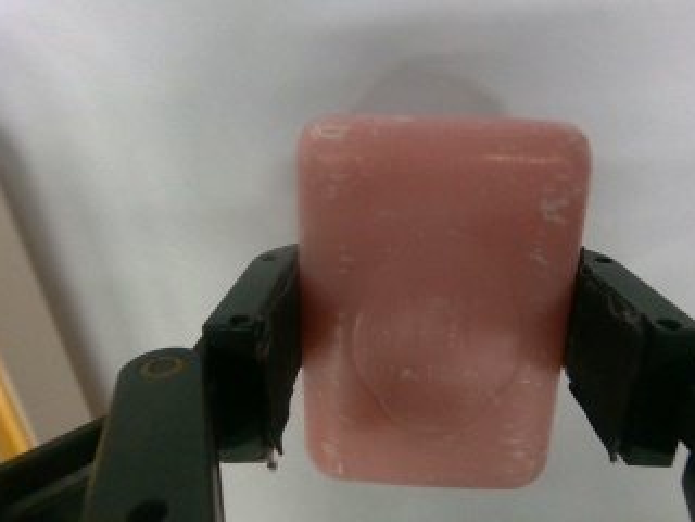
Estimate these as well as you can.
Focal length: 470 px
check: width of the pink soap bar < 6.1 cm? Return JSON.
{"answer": true}
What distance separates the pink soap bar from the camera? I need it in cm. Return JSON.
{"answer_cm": 7.3}
